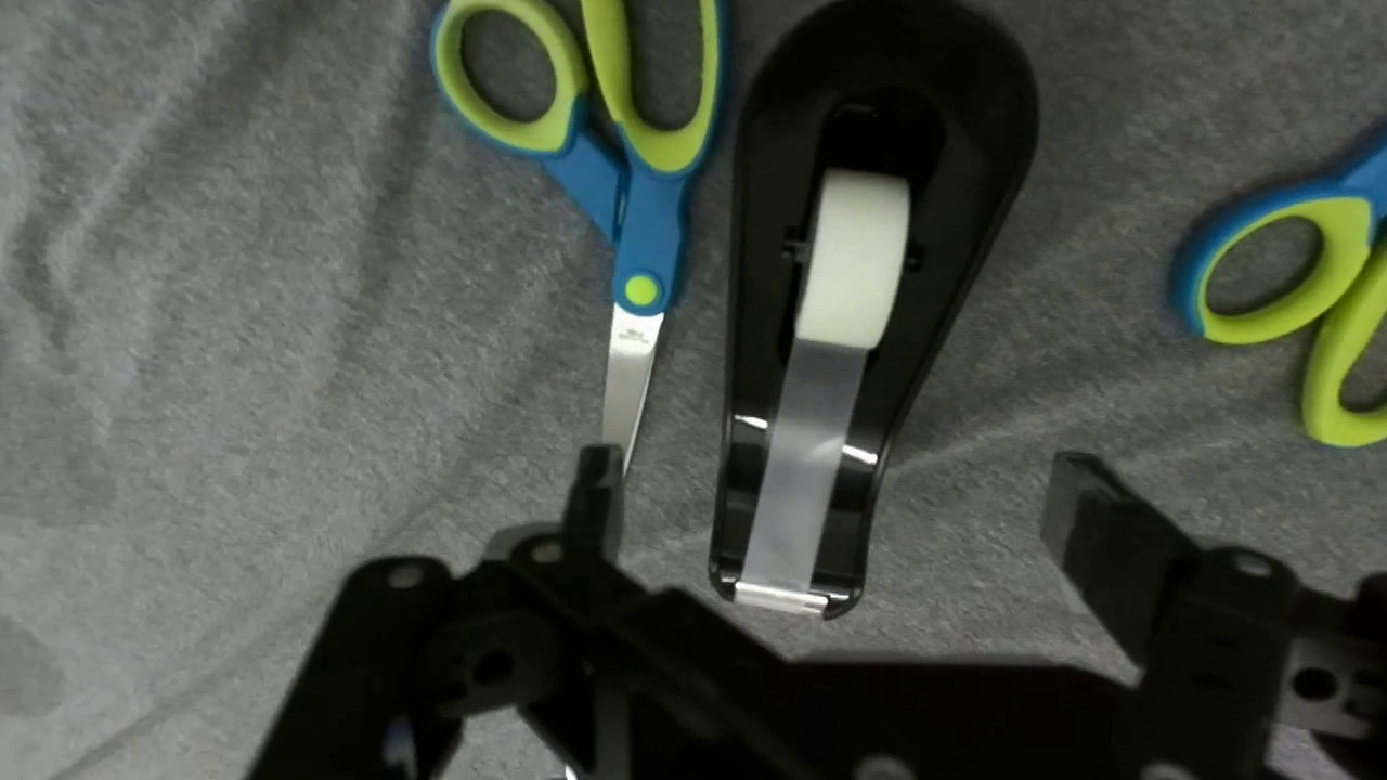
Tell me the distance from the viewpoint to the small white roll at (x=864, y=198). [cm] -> 18.1 centimetres
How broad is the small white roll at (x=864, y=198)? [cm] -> 2.1 centimetres
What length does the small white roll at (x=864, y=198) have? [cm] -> 4.0 centimetres
